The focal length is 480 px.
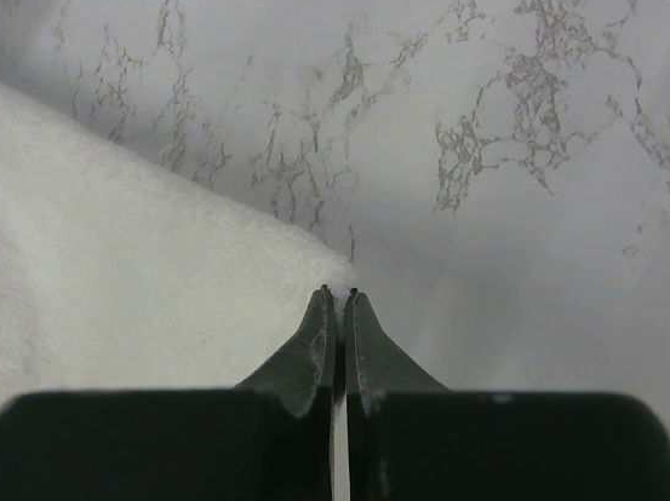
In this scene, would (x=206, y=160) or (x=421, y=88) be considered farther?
(x=206, y=160)

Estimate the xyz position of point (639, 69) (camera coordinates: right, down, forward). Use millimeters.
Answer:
(147, -88, 220)

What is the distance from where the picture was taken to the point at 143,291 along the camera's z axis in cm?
26.5

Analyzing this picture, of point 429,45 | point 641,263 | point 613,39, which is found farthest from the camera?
point 429,45

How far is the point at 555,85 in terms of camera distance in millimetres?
232

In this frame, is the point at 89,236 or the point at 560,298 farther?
the point at 89,236

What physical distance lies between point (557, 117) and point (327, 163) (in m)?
0.122

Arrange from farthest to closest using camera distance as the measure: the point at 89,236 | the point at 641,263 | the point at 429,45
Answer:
the point at 89,236 → the point at 429,45 → the point at 641,263

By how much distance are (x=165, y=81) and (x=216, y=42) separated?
0.043m

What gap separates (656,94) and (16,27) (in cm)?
44.9

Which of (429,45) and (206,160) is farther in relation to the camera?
(206,160)

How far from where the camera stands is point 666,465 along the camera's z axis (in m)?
0.031

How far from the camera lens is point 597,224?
0.706ft

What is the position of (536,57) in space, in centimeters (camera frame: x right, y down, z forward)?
(10.4, -10.0, 23.8)

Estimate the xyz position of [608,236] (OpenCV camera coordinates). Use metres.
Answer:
(0.126, -0.006, 0.213)

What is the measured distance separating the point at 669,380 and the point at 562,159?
0.109 meters

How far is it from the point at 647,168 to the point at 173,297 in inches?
9.53

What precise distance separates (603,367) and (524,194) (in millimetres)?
87

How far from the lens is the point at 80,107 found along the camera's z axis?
0.339 meters

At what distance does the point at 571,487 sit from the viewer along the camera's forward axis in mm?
30

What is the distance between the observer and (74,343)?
0.941 feet

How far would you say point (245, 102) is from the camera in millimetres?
293

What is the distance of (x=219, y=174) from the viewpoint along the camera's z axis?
0.949 ft
